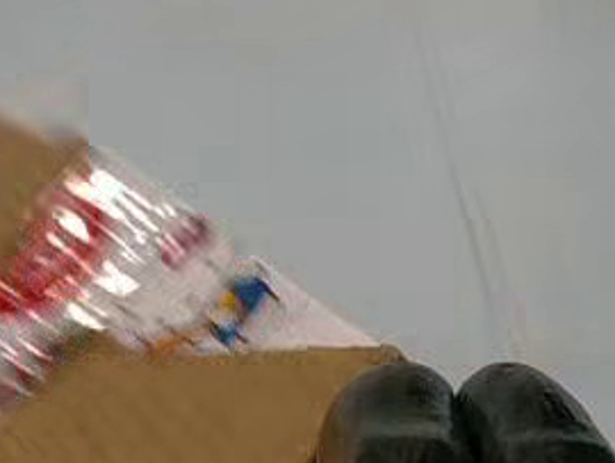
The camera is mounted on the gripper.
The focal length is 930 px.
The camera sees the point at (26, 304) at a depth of 0.174m.
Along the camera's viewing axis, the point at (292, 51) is 0.374m out.
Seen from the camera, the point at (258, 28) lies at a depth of 0.404m.
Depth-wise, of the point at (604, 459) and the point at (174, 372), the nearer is the point at (604, 459).
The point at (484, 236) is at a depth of 0.238m.
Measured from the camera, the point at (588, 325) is 0.201m away.
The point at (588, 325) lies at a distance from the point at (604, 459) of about 0.136m.
